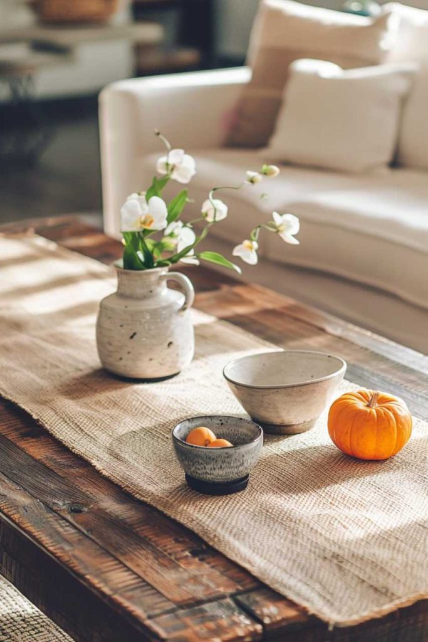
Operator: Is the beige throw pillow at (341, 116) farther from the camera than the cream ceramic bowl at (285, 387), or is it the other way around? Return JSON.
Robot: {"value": "beige throw pillow"}
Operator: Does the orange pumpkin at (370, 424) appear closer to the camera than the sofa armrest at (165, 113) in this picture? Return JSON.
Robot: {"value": true}
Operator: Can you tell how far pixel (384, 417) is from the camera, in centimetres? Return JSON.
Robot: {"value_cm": 189.5}
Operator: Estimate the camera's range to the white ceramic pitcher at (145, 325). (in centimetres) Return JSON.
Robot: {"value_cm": 212.8}
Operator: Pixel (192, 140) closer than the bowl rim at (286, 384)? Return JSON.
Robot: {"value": false}
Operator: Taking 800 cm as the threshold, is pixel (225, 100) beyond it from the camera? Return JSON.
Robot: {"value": false}
